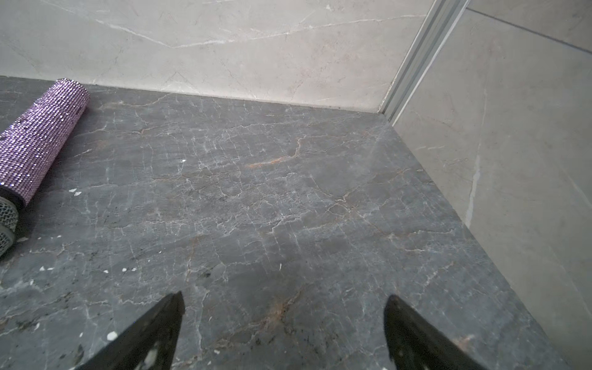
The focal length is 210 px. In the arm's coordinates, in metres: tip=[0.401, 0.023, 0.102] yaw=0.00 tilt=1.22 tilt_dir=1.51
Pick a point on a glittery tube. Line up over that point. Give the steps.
Glittery tube: pixel (54, 104)
Spot straight below the gripper: (261, 340)
Error right in the image ~ -0.257 m
Error up in the image ~ 0.203 m
Image right, in the arm's axes = (cos(yaw), sin(yaw)) = (cos(0.00), sin(0.00)) = (1.000, 0.000)
Image up, in the arm's axes = (-sin(yaw), cos(yaw)) = (0.000, 1.000)
Move = error right * image right + error up * image up = -0.257 * (1.000, 0.000) + 0.203 * (0.000, 1.000) = (-0.257, 0.203) m
Goal = tip + move = (0.401, 0.023) + (-0.257, 0.203) = (0.144, 0.226) m
Length of the move = sqrt((-0.257)**2 + 0.203**2) = 0.328 m
Already lined up (within 0.02 m)? 0.328 >= 0.02, so no
